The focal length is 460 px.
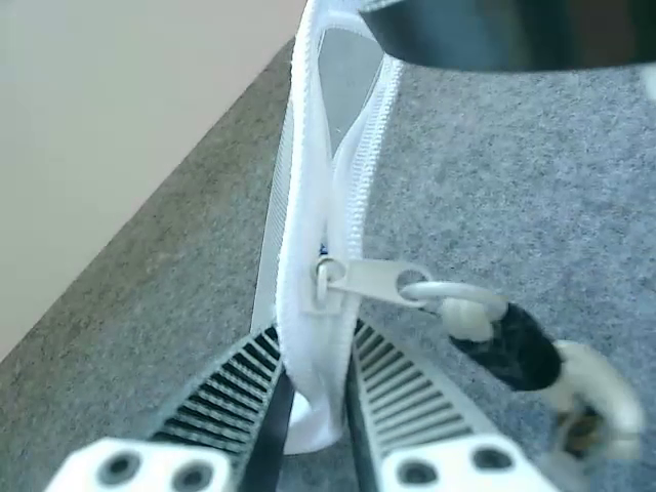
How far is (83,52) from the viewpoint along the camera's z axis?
1.411ft

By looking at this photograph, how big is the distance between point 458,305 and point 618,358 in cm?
15.9

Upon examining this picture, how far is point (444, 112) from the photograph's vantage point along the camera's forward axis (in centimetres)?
37.2

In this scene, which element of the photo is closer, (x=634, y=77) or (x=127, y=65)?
(x=634, y=77)

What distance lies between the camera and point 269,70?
0.56 metres

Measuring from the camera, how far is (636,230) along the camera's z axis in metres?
0.26

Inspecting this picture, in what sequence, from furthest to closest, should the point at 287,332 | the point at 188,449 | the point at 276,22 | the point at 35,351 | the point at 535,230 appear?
the point at 276,22, the point at 35,351, the point at 535,230, the point at 287,332, the point at 188,449

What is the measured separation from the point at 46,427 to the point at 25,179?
21.9 centimetres

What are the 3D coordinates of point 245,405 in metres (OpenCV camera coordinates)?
(-0.017, 0.032, 0.093)

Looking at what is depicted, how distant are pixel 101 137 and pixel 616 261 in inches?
17.76

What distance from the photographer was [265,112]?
51.0 cm

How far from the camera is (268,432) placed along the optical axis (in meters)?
0.09

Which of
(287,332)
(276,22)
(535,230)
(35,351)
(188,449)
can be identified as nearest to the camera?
(188,449)

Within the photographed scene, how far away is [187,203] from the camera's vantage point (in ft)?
1.57

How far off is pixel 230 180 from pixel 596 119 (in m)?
0.32

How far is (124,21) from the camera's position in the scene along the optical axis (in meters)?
0.45

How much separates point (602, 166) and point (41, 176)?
460 millimetres

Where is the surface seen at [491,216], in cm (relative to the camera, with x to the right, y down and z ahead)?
(10.5, -2.0, 30.0)

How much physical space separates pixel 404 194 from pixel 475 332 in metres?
0.24

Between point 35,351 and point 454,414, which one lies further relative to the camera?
point 35,351

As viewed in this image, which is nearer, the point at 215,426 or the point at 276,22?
the point at 215,426

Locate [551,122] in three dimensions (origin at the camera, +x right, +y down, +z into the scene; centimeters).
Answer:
(15.4, -8.6, 32.2)

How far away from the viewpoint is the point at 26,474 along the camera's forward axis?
35.9 cm
